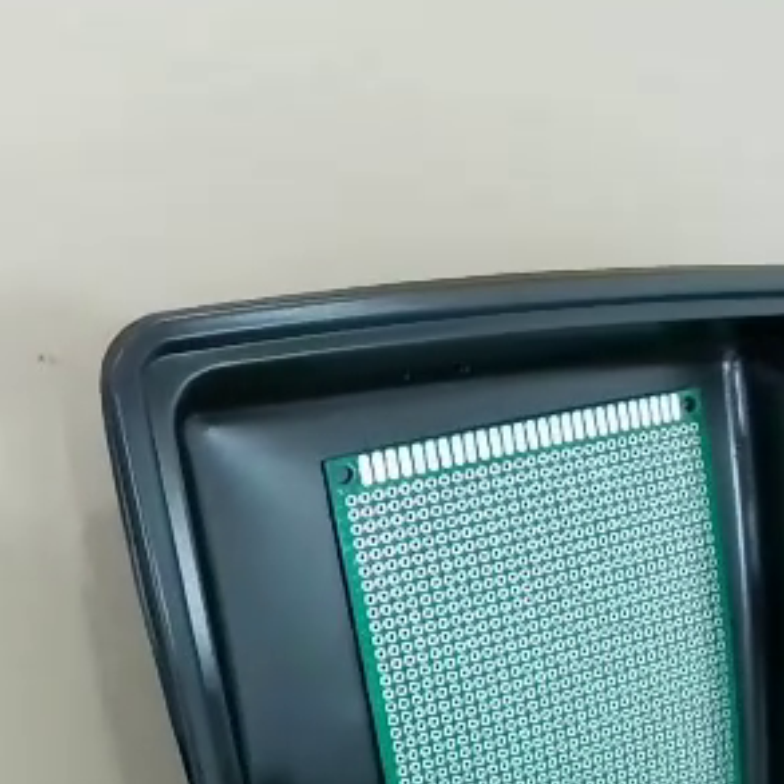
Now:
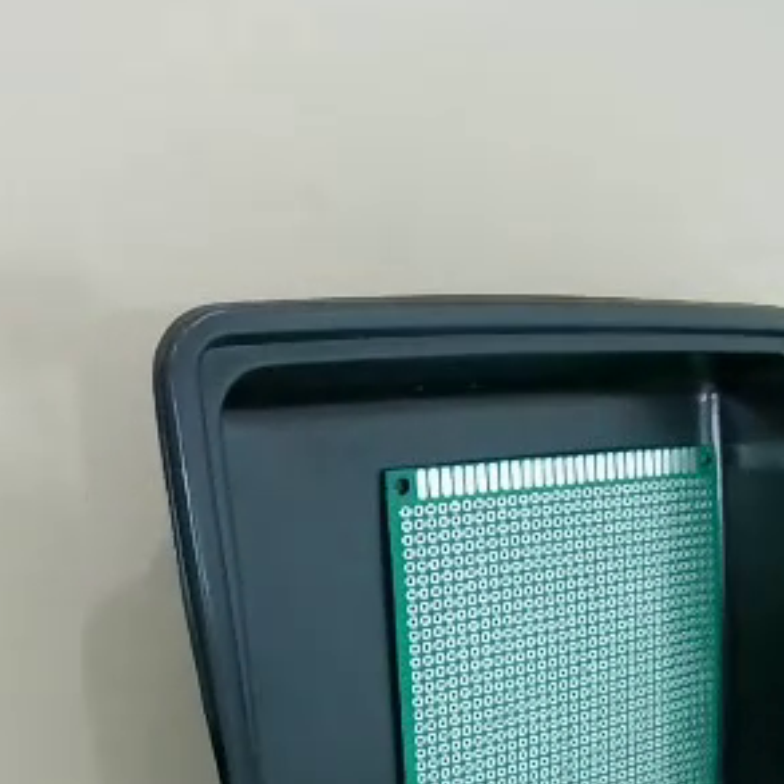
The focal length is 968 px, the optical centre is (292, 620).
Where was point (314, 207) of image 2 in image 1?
out of view
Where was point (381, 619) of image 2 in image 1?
moved
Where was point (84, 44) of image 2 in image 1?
out of view
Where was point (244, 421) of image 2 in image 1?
moved
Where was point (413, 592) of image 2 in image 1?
moved
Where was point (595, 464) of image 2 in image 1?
moved
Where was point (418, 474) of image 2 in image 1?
moved
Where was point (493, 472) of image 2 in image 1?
moved
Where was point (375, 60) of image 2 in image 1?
out of view
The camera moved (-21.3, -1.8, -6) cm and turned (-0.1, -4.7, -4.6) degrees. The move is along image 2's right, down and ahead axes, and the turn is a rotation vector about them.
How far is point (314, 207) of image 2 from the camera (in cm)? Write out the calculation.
Match in image 1: out of view, so can't triangulate
Depth by eye ≈ 17.5 cm
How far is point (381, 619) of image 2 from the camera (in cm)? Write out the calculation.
Match in image 1: it moved, so can't triangulate
Depth by eye ≈ 16.5 cm
